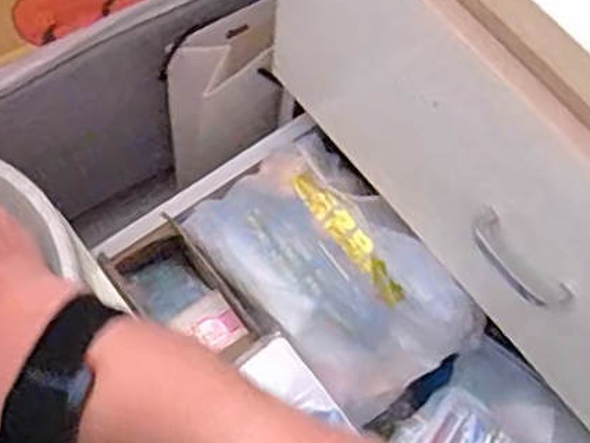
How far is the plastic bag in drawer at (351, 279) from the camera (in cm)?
59.6
